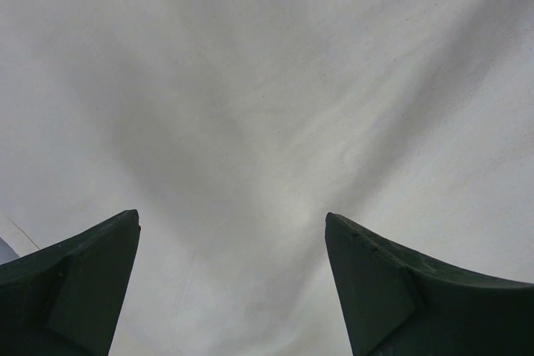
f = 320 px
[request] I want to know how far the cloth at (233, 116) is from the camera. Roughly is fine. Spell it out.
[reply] nine inches
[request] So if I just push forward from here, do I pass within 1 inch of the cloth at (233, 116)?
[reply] yes
